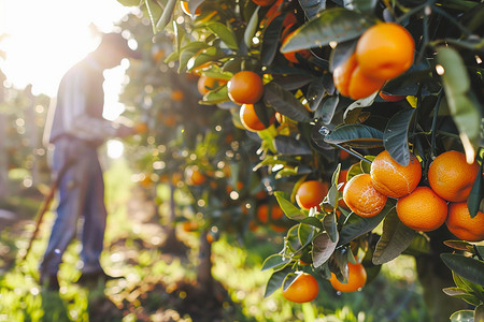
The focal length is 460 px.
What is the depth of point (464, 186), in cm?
65.4
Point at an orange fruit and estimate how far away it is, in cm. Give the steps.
Position in the image: (385, 50)
Edge pixels: (359, 67), (410, 34)
Size in the image = √((410 − 359)² + (67 − 34)²) = 61 px
Real size ≈ 7.4 cm
Depth = focal length × real size ÷ size in the image = 460 × 7.4 ÷ 61 = 55.8 cm
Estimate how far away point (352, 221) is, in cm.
77.6
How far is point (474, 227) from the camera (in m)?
0.668
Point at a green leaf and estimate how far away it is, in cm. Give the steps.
Position in the image: (327, 29)
Edge pixels: (283, 44), (364, 17)
Size in the image = √((364 − 283)² + (44 − 17)²) = 85 px
Real size ≈ 11.0 cm
Depth = focal length × real size ÷ size in the image = 460 × 11.0 ÷ 85 = 59.5 cm
